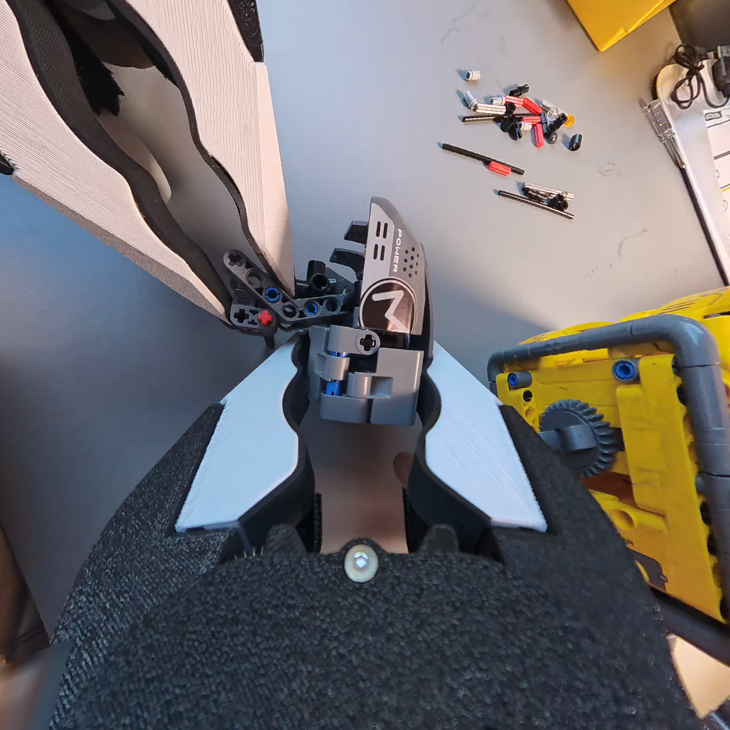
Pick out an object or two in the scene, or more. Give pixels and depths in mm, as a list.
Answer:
- grey brick-built assembly (367, 379): 93 mm
- beam (276, 304): 110 mm
- grey table (513, 276): 212 mm

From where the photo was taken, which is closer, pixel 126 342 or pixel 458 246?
pixel 126 342

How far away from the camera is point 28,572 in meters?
0.130

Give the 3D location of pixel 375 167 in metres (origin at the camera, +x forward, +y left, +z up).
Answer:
(0.192, -0.006, 0.124)

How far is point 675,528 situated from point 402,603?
0.301 ft

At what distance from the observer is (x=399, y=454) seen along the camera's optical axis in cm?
17.8

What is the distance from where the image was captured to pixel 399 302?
0.312ft

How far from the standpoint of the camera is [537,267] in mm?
219

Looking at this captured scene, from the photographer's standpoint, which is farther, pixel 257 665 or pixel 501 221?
pixel 501 221

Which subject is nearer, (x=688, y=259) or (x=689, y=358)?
(x=689, y=358)

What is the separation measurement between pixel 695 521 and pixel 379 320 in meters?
0.102

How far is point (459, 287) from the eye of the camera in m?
0.200

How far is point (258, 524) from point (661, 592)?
0.125 m

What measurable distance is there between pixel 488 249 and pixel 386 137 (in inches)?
3.85

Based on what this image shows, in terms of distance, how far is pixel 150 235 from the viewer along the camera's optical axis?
89 mm

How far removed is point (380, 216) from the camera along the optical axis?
93mm

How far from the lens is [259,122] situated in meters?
0.085

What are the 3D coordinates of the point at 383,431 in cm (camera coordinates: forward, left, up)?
(17.7, -1.0, -3.8)
